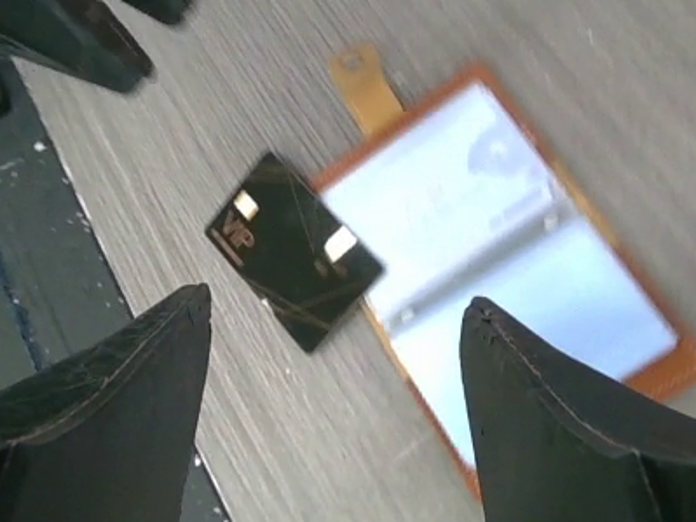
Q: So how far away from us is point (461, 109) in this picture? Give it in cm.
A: 29.3cm
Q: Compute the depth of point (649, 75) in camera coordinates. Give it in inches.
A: 10.9in
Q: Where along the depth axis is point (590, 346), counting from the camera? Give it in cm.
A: 26.4cm
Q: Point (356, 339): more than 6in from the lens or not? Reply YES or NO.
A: YES
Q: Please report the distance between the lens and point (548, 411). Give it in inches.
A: 3.4in
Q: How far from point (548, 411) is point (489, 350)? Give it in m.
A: 0.033m
